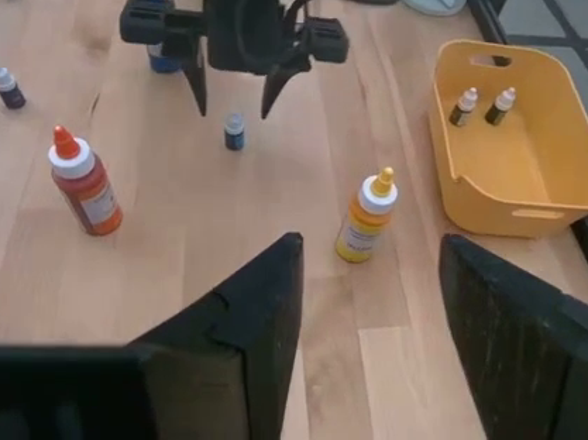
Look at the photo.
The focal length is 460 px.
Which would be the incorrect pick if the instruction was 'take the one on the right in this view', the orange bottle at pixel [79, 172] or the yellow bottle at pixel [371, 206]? the orange bottle
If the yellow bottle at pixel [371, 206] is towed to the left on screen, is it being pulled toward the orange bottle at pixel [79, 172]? yes
